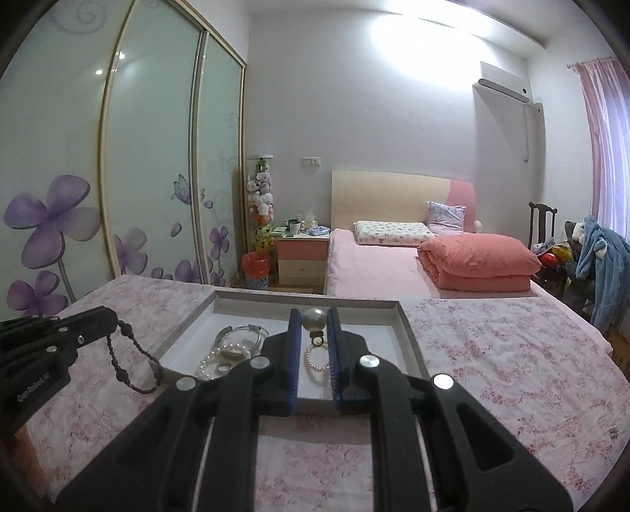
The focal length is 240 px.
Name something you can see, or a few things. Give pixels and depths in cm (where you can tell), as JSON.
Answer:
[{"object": "pearl earring", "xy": [314, 321], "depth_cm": 12.4}, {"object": "pearl bracelet", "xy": [228, 349]}]

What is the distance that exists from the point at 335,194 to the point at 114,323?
2.208 m

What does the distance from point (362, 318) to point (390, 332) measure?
5.6 centimetres

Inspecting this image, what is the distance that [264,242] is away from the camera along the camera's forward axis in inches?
87.95

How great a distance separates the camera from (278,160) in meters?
2.226

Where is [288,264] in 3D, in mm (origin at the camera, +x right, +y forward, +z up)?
(-228, 2169, -68)

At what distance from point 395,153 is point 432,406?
7.931ft

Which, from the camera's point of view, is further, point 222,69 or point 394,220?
point 394,220

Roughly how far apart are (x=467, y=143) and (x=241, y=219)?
8.211 feet

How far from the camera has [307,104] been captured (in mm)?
2037

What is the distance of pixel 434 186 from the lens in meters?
2.085

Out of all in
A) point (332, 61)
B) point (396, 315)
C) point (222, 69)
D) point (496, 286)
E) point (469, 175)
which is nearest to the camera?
point (396, 315)

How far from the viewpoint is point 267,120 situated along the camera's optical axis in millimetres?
2110

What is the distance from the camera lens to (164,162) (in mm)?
1149

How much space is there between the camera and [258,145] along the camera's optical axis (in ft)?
7.197

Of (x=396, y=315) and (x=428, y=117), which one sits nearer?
(x=396, y=315)

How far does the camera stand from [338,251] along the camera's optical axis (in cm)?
173.9

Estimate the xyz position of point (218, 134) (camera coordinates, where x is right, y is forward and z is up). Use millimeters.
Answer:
(-785, 1705, 1013)
